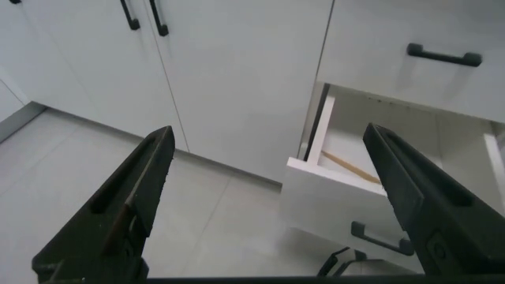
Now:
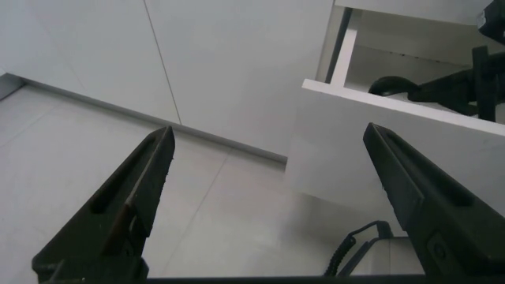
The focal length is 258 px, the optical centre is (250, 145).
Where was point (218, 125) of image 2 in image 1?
[222, 155]
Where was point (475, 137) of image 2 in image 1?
hidden
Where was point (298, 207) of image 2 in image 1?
[291, 225]
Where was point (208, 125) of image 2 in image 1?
[213, 154]
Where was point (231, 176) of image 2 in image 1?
[233, 197]
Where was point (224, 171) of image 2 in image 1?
[227, 192]
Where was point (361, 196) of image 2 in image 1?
[336, 232]
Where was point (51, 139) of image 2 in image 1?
[73, 162]
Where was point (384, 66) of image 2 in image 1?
[363, 111]
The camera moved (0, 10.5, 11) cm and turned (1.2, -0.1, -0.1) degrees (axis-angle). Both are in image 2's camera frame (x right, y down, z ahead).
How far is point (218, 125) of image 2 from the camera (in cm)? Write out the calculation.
In image 1: (222, 155)
Lens distortion: small
Corrected for the turn = (222, 155) rotated by (-1.2, 0.1, 0.1) degrees = (222, 160)
Disparity in y = 160 − 125 = 35 px
Pixels from centre = 160 − 145 = 15 px
Depth = (focal length × move down − pixels from centre × move ahead) ÷ disparity = (258 × 10.5 − 15 × 11) ÷ 35 = (2709 − 165) ÷ 35 = 2544 ÷ 35 = 72.7 cm
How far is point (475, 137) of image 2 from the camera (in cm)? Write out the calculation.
In image 1: hidden, so can't triangulate
Depth by eye ≈ 25.8 cm
